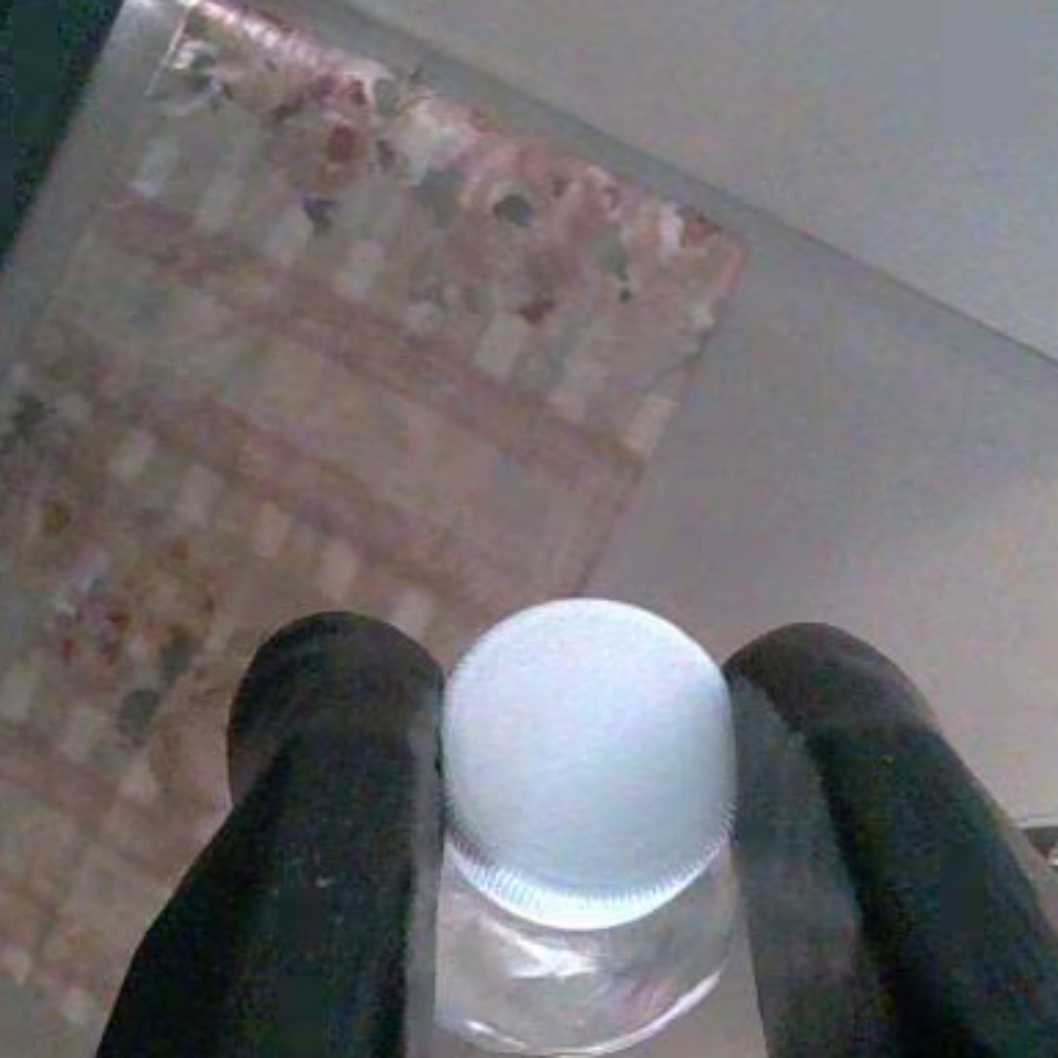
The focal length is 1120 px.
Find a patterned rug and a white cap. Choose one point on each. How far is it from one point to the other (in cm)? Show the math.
Patterned rug: pixel (362, 348), depth ≈ 69.6 cm
White cap: pixel (588, 712), depth ≈ 9.6 cm
Gap in the image plane ≈ 20.6 cm
Depth gap = 69.6 − 9.6 = 60.0 cm
Straight-line distance = √(gap in the image plane² + depth gap²) = √(20.6² + 60.0²) = 63.4 cm
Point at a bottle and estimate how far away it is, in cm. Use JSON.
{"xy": [588, 899], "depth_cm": 9.5}
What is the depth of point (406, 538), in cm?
69.6
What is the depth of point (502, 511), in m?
0.68
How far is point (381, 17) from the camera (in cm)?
68.1
